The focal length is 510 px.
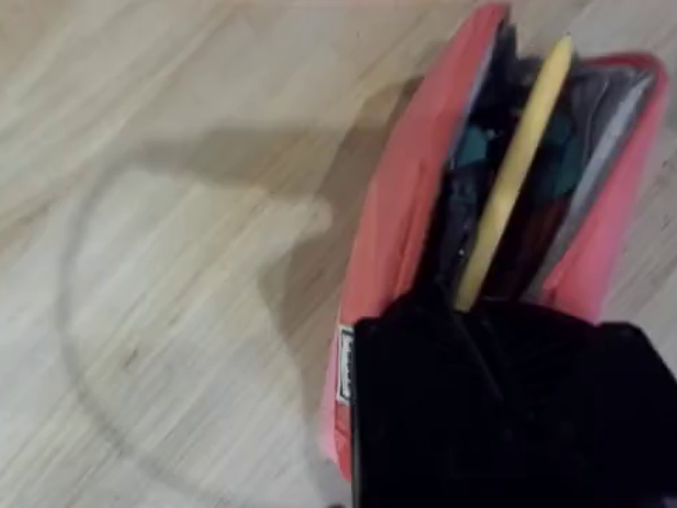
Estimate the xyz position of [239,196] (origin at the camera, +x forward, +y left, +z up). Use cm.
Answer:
(26.9, 5.2, 3.0)

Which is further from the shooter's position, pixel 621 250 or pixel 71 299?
pixel 621 250

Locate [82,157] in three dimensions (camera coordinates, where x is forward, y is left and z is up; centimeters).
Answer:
(26.3, 13.0, 4.9)

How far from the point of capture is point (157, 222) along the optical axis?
266mm

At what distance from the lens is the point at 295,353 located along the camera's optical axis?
0.892ft

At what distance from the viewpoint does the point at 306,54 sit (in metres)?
0.271

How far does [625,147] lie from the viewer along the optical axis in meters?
0.193

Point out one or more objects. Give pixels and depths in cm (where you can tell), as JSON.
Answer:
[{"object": "yellow pen", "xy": [514, 168], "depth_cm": 19.2}, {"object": "bag", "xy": [387, 242]}]

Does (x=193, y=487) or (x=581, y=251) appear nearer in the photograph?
(x=581, y=251)

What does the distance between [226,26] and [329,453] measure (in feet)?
0.754

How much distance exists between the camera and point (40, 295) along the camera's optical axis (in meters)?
0.262

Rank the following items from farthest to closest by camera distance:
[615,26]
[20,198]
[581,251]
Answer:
[615,26] > [20,198] > [581,251]

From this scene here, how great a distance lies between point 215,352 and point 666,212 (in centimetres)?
25.9

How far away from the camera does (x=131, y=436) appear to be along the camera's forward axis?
0.267 meters

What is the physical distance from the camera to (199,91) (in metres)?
0.267

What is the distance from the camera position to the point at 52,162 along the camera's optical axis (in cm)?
26.2

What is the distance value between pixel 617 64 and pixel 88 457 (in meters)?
0.310
